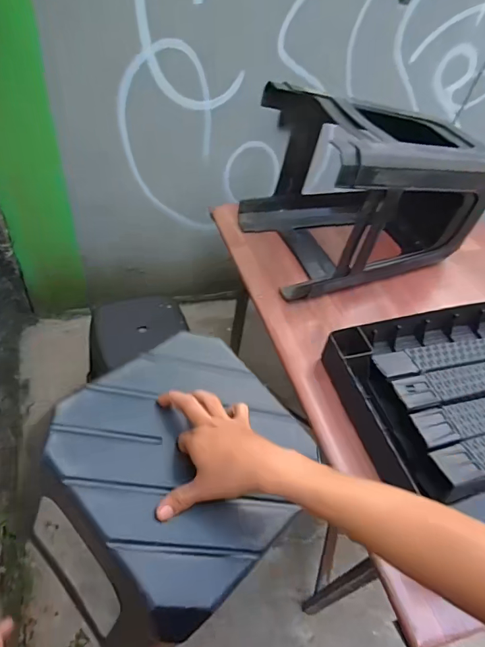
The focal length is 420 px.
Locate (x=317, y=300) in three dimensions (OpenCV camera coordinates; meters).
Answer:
(0.173, -0.052, 0.985)

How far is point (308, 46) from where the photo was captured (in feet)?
4.268

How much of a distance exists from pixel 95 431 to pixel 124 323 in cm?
83.3

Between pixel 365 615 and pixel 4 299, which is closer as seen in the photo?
pixel 365 615

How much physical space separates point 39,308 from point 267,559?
132.1cm

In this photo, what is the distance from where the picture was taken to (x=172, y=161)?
4.716ft

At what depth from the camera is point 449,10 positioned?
4.437ft

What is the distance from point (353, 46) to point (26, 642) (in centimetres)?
191.0

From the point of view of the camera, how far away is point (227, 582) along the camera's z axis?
0.401 metres

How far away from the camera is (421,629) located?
581mm

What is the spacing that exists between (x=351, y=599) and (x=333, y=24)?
66.64 inches

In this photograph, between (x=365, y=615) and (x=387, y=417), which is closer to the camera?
(x=387, y=417)

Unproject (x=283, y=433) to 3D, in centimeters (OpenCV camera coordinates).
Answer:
(5.0, 13.5, 51.2)

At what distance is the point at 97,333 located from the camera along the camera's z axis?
1259mm

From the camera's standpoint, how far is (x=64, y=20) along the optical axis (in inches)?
42.84

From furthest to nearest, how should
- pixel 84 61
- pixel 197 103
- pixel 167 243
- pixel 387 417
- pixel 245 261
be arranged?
pixel 167 243, pixel 197 103, pixel 84 61, pixel 245 261, pixel 387 417

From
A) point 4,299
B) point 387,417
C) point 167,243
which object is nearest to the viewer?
point 387,417

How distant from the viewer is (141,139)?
1.360 m

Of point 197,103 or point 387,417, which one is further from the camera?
point 197,103

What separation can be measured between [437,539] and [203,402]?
0.816ft

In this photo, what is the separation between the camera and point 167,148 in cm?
140.0

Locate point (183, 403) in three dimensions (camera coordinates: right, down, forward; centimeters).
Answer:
(-6.3, 8.6, 44.8)

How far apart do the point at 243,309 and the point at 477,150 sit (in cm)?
77.7
